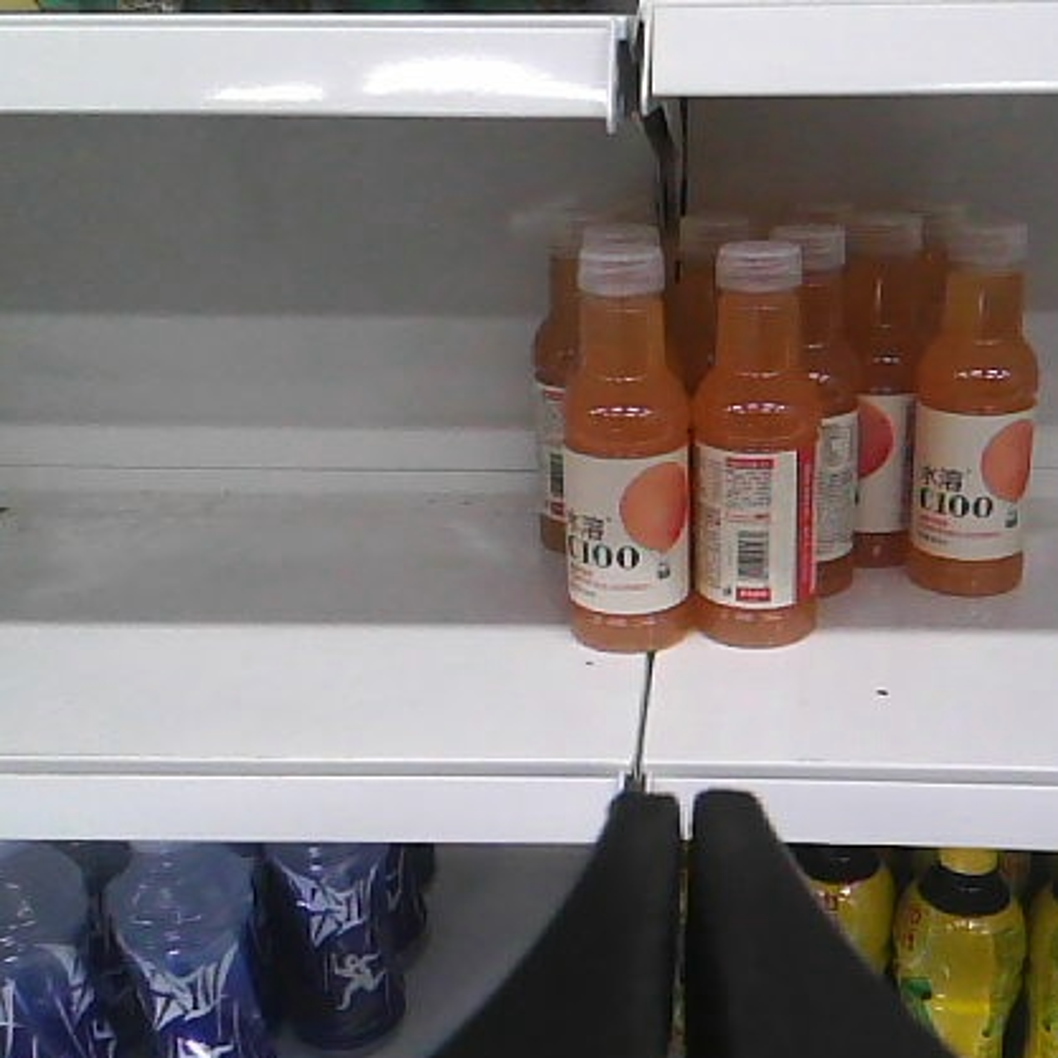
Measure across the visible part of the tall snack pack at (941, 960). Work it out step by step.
Actual size: about 6.5 cm
Edges: (896, 954), (1021, 972)
Size in pixels = sqrt((1021 - 896)^2 + (972 - 954)^2) = 126 px
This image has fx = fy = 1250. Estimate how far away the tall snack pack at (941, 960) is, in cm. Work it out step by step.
Distance = focal length * actual size / size in pixels = 1250 * 6.5 / 126 = 64.5 cm
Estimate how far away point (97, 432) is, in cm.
84.8
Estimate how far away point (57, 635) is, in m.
0.656
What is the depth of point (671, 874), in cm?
9.8
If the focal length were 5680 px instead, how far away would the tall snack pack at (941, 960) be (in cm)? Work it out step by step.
Distance = focal length * actual size / size in pixels = 5680 * 6.5 / 126 = 293.0 cm
